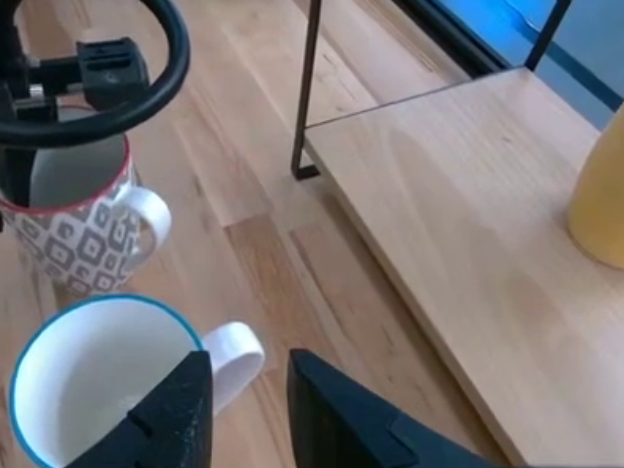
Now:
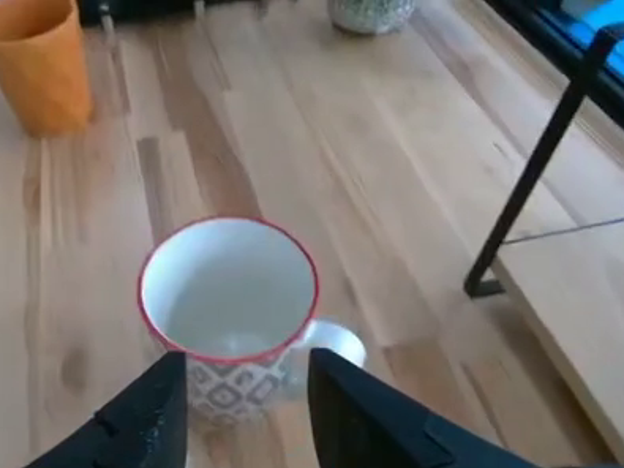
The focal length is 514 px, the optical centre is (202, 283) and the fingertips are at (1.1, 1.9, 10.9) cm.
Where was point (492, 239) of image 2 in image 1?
[298, 124]
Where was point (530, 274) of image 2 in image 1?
[330, 148]
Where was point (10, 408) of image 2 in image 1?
out of view
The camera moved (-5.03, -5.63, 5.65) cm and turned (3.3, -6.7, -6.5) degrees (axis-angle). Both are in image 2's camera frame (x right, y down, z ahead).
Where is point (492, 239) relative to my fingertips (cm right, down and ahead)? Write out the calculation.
Match in image 1: (298, 124)
Lens distortion: small
Without the rotation = (298, 124) rotated by (-3.3, 6.7, 6.5) degrees = (376, 167)
Disparity in x = 376 - 492 = -116 px
Pixels from centre = 376 - 202 = 174 px
Depth = (focal length * move right - pixels from centre * move ahead) / disparity = (514 * (-5.03) - 174 * 5.65) / (-116) = (-2585.42 - 983.1) / (-116) = -3568.52 / (-116) = 30.8 cm
Right of the camera = (x - centre x) * depth / focal length = (492 - 202) * 30.8 / 514 = 17.4 cm
Down from the camera = (y - centre y) * depth / focal length = (239 - 283) * 30.8 / 514 = -2.6 cm
From the fingertips = (right, down, depth) - fingertips = (17.4, -2.6, 30.8) - (1.1, 1.9, 10.9) = (16.3, -4.5, 19.9) cm
Is that point where the fingertips would close? no
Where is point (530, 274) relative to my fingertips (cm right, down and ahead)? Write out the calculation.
Match in image 1: (330, 148)
Lens distortion: small
Without the rotation = (330, 148) rotated by (-3.3, 6.7, 6.5) degrees = (407, 194)
Disparity in x = 407 - 530 = -123 px
Pixels from centre = 407 - 202 = 205 px
Depth = (focal length * move right - pixels from centre * move ahead) / disparity = (514 * (-5.03) - 205 * 5.65) / (-123) = (-2585.42 - 1158.25) / (-123) = -3743.67 / (-123) = 30.4 cm
Right of the camera: about 19.6 cm
Down from the camera: about -0.6 cm
From the fingertips = (right, down, depth) - fingertips = (19.6, -0.6, 30.4) - (1.1, 1.9, 10.9) = (18.5, -2.5, 19.5) cm
Is that point where the fingertips would close? no
